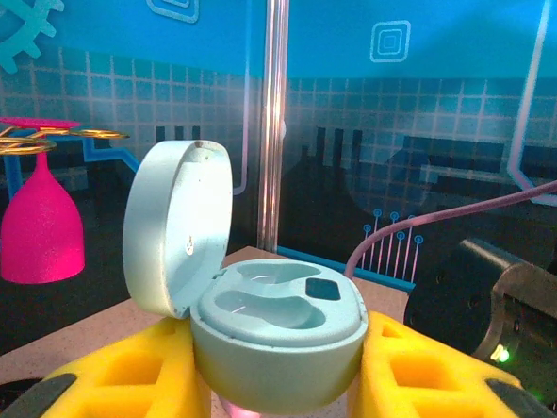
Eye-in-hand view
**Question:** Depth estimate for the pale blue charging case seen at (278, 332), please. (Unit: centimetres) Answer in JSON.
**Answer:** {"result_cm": 6.8}

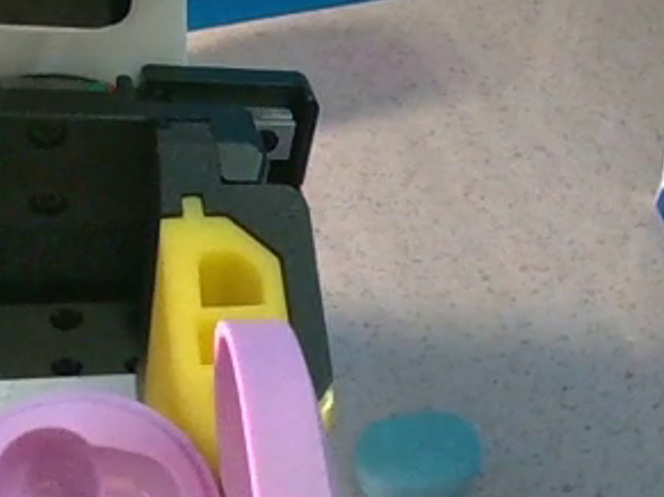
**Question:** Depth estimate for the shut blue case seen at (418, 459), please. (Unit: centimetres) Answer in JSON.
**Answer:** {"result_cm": 40.6}

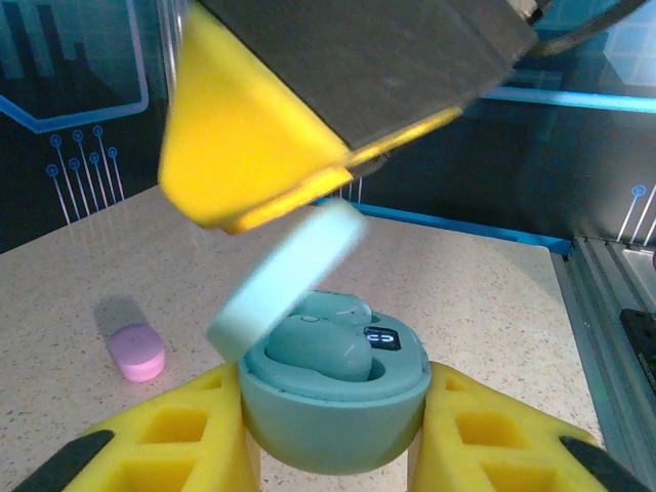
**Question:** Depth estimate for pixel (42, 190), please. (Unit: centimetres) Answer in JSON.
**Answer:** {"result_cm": 56.6}

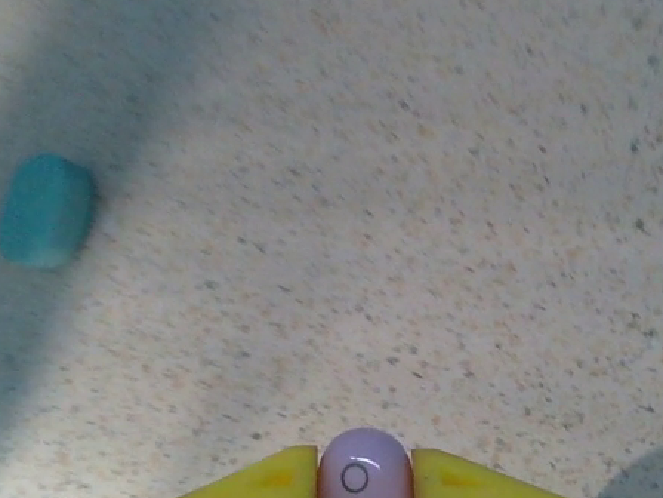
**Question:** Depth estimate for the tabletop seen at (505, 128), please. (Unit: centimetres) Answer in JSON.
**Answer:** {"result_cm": 24.3}

